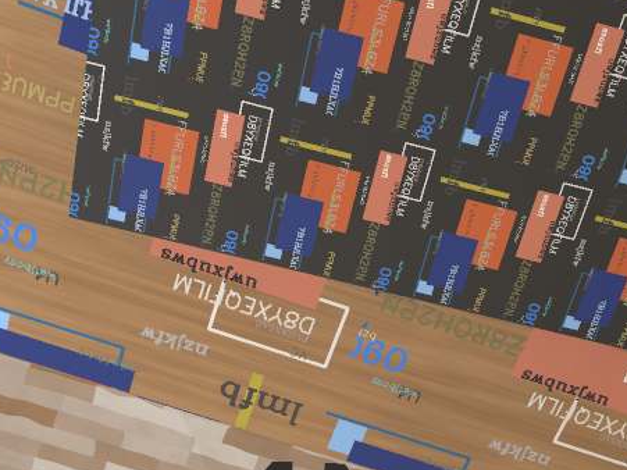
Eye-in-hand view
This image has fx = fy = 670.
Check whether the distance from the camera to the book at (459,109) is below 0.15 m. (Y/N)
N.

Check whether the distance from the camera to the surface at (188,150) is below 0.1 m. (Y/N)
N.

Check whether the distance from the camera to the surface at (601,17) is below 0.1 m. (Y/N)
N.

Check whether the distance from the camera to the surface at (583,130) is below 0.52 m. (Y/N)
Y.

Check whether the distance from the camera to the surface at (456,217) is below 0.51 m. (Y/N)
Y.

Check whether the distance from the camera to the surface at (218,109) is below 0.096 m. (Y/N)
N.

